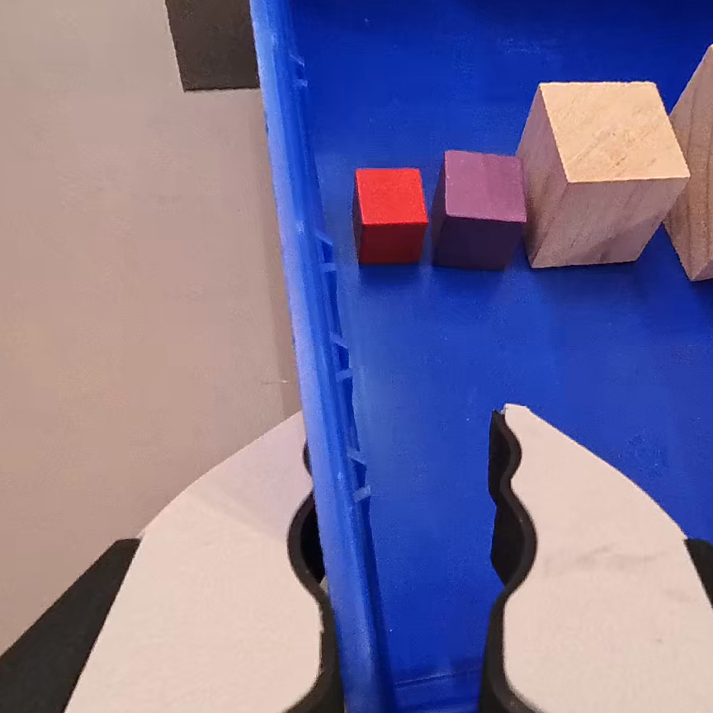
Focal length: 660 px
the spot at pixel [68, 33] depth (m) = 0.27
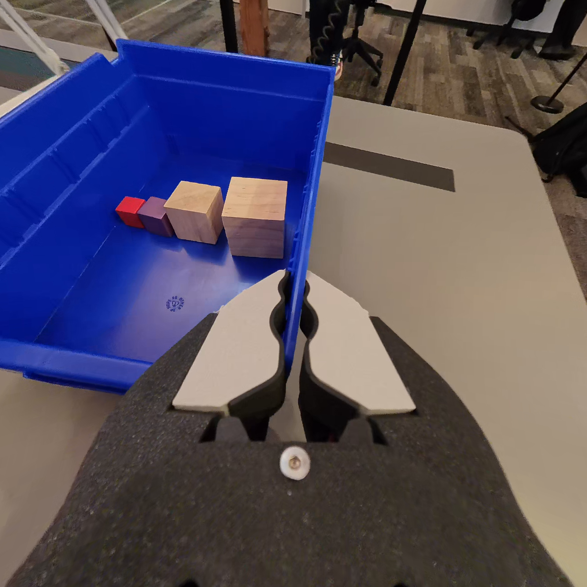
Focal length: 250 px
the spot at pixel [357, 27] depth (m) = 1.93
